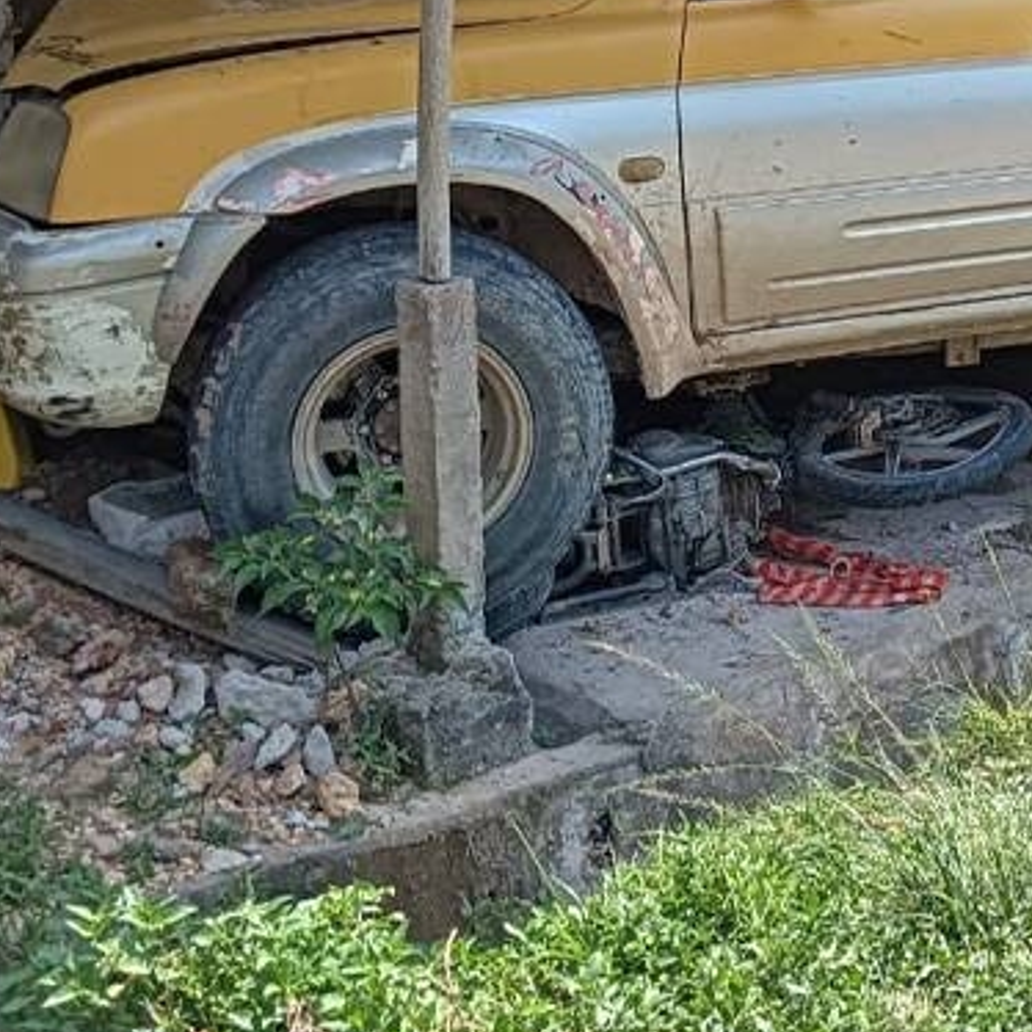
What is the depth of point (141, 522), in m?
5.773
